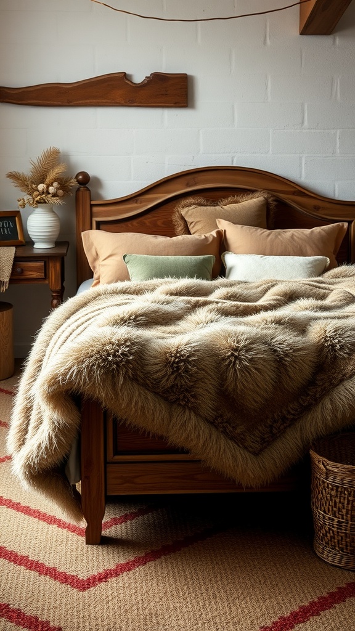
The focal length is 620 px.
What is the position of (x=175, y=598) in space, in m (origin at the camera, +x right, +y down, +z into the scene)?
(0.00, 0.68, 1.50)

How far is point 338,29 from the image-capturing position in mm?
3490

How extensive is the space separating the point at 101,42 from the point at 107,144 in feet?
1.79

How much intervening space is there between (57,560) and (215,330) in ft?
2.45

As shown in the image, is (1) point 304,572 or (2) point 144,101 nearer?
(1) point 304,572

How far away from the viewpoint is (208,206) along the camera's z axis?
11.1 feet

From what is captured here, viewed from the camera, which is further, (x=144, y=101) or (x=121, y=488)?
(x=144, y=101)

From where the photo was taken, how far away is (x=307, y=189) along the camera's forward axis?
3.60 meters

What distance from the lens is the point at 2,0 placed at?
334 cm

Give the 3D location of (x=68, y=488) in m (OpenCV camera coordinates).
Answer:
(-0.30, 0.47, 1.70)

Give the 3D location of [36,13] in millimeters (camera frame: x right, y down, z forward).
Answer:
(-762, -1628, 3361)

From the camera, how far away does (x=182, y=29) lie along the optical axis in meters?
3.43

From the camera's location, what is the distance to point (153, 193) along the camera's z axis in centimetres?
346

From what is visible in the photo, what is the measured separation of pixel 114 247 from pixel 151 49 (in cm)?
121

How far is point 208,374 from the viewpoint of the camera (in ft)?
5.28

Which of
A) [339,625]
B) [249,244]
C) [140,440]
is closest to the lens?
[339,625]

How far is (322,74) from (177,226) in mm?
1205

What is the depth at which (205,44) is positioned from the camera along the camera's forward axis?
345cm

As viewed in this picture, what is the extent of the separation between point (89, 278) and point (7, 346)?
1.95 ft

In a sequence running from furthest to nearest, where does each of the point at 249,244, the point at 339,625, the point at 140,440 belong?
the point at 249,244, the point at 140,440, the point at 339,625

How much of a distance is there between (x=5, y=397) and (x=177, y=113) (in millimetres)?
1801

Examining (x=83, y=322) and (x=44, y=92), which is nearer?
(x=83, y=322)

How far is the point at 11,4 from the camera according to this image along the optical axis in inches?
132
